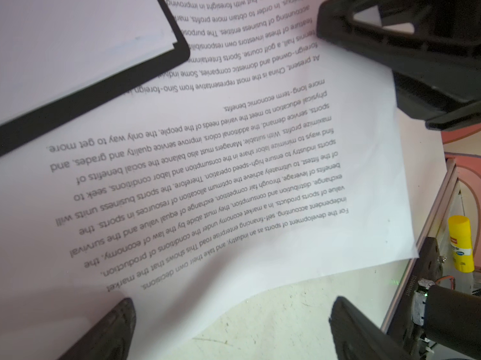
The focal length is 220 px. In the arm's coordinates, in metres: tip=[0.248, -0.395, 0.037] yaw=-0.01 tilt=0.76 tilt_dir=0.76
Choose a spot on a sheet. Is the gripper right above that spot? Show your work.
Sheet: pixel (223, 186)
Where the gripper would land: (200, 291)
Error right in the image ≈ 0.013 m
Error up in the image ≈ 0.053 m
Image right, in the arm's axes = (cos(yaw), sin(yaw)) = (cos(-0.01), sin(-0.01)) = (1.000, -0.010)
Image up, in the arm's axes = (-sin(yaw), cos(yaw)) = (0.010, 1.000)
Move = error right × image right + error up × image up = 0.013 × (1.000, -0.010) + 0.053 × (0.010, 1.000) = (0.014, 0.053) m
Target = tip + move = (0.248, -0.395) + (0.014, 0.053) = (0.262, -0.342) m
Length of the move = √(0.014² + 0.053²) = 0.055 m
Lined up (within 0.02 m)? 0.055 ≥ 0.02, so no
